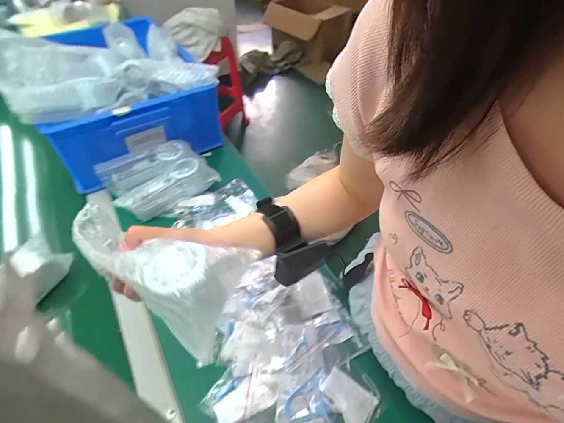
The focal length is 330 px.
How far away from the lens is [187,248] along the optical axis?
1.008ft

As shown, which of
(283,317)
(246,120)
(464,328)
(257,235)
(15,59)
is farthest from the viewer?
(246,120)

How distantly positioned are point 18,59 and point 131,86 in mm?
202

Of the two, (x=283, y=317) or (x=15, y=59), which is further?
(x=15, y=59)

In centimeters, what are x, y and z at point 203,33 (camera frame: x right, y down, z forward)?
(-41.7, -94.2, 176.5)

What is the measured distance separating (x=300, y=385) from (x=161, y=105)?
0.56m

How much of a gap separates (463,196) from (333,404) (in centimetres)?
35.9

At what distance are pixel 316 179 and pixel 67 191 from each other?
567 mm

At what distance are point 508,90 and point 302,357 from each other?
1.316ft

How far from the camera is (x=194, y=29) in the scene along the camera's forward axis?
172.7cm

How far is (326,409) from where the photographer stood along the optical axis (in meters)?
0.43

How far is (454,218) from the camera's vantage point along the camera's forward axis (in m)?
0.20

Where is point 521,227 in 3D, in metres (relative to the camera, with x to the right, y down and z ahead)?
(0.123, 0.008, 0.171)

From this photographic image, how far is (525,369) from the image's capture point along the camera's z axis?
0.19 metres

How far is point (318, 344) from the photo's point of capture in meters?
0.47

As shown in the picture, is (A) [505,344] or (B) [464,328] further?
(B) [464,328]

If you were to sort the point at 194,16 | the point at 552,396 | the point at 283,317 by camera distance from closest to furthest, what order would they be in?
1. the point at 552,396
2. the point at 283,317
3. the point at 194,16

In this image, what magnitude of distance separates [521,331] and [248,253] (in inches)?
8.21

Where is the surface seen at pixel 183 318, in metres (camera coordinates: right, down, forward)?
(-0.082, 0.089, 0.278)

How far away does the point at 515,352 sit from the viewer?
19.5 cm

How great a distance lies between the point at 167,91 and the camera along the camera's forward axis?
0.70 meters

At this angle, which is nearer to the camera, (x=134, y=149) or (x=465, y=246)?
(x=465, y=246)

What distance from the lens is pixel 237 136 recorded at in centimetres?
214.6
